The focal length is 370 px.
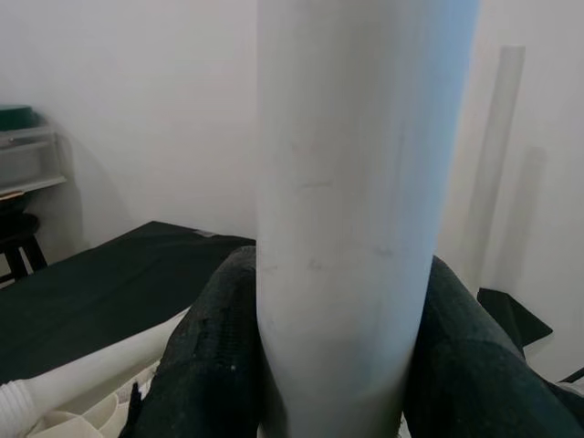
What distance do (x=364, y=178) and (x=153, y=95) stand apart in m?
0.844

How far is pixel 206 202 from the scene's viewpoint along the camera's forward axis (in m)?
0.848

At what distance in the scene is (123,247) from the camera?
32.02 inches

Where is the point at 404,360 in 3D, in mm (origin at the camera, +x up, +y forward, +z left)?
(-24, 63, -18)

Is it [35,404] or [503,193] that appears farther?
[503,193]

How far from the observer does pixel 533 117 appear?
527mm

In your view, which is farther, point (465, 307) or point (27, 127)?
point (27, 127)

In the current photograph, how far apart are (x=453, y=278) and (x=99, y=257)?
2.780ft

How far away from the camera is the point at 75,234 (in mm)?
986

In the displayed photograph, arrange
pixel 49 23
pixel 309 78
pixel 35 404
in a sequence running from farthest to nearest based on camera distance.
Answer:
1. pixel 49 23
2. pixel 35 404
3. pixel 309 78

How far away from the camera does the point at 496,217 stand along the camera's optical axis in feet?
1.938

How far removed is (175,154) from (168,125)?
6.4 cm

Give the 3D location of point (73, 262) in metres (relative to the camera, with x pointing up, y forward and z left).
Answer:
(-0.094, 0.786, 0.472)

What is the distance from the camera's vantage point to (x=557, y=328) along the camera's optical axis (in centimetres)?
62.4

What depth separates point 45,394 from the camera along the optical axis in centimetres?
38.5

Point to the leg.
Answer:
(347, 210)

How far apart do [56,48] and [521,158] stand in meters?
0.945

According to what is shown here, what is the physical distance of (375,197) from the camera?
0.054m
